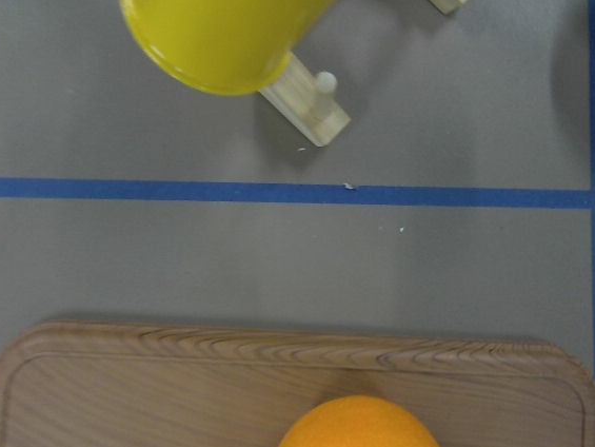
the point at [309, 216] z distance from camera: 25.5 cm
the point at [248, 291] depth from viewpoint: 25.0 cm
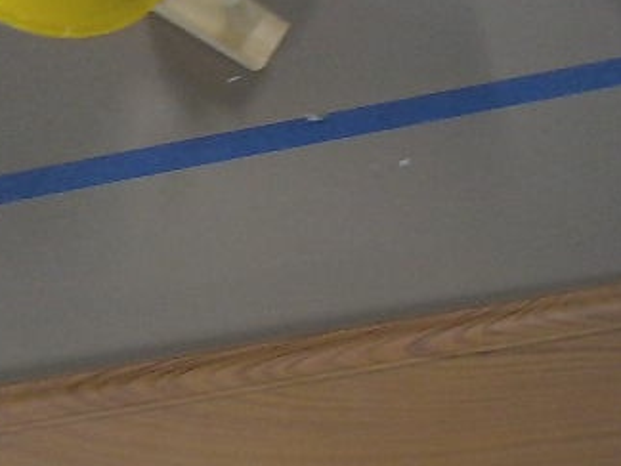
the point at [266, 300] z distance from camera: 31.5 cm
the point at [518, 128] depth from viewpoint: 31.6 cm
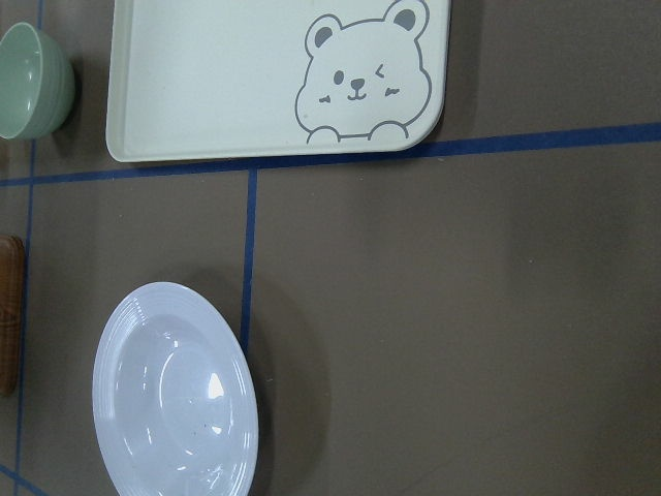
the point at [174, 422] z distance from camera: 44.5 cm
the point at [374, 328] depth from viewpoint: 34.3 cm
